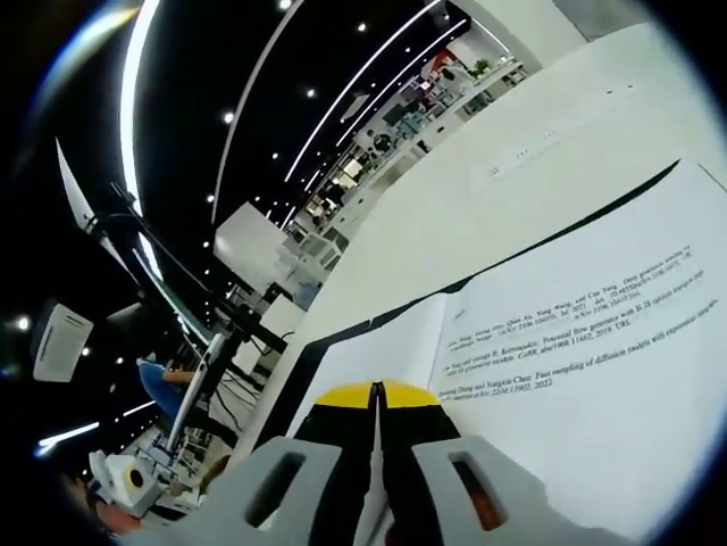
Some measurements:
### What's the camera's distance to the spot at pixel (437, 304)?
approximately 16.2 centimetres

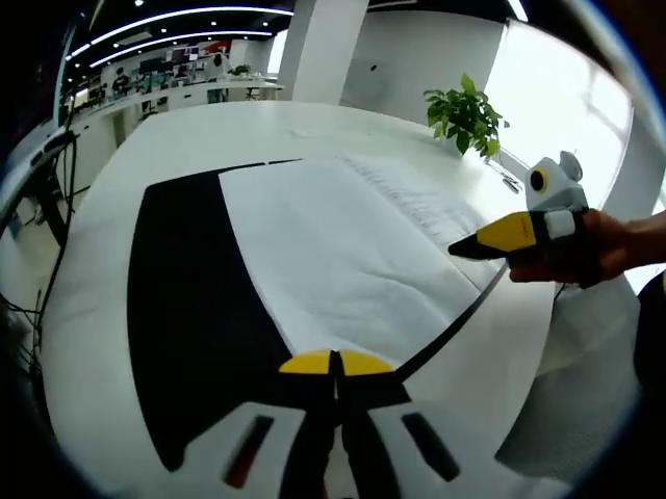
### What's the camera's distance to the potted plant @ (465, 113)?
approximately 65.3 centimetres

